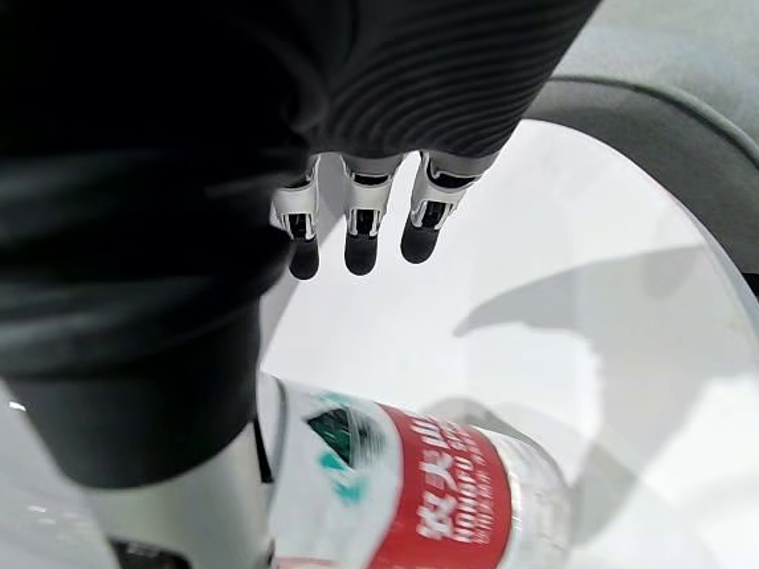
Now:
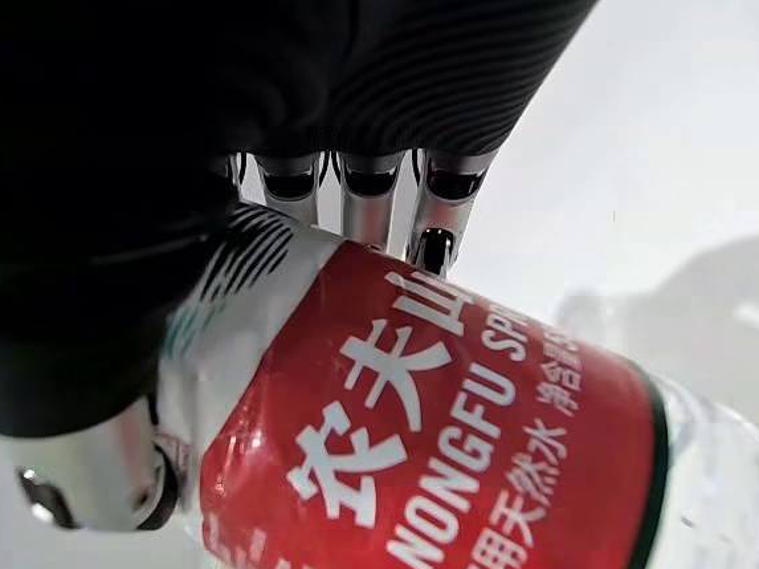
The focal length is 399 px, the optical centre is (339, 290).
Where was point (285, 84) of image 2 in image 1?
on the gripper
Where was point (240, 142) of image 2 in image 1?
on the gripper
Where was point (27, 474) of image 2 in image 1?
on the gripper
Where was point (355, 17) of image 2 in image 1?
on the gripper
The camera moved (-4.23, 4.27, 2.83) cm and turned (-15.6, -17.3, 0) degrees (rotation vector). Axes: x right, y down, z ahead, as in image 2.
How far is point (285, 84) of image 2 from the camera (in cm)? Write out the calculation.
In image 1: it moves with the camera, so can't triangulate
Depth by eye: about 4.9 cm
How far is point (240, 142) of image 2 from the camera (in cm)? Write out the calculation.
In image 1: it moves with the camera, so can't triangulate
Depth by eye: about 5.4 cm
